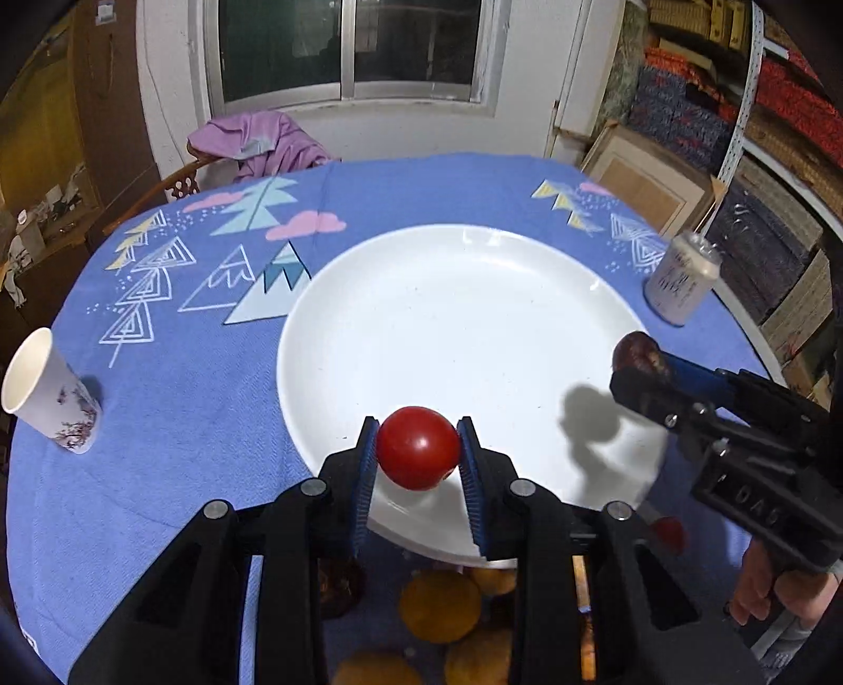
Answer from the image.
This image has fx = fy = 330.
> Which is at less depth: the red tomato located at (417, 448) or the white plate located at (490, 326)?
the red tomato
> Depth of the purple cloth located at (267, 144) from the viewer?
72.3 cm
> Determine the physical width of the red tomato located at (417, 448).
2.7 cm
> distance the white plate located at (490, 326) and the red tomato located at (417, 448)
15.6 cm
